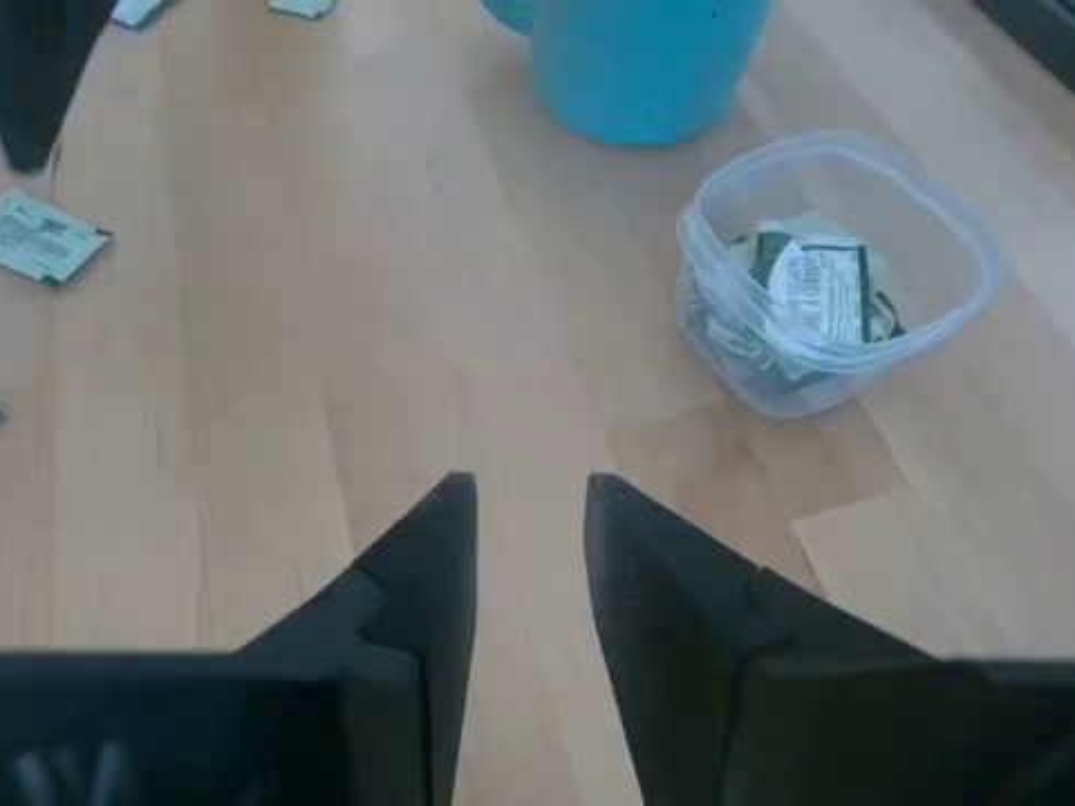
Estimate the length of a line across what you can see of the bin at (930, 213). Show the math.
Actual size ~ 8.9 cm
Opposite edges: (752, 152), (890, 370)
Size in the image = sqrt((890 - 752)**2 + (370 - 152)**2) = 258 px
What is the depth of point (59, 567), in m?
0.230
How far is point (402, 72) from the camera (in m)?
0.362
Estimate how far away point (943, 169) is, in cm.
32.4
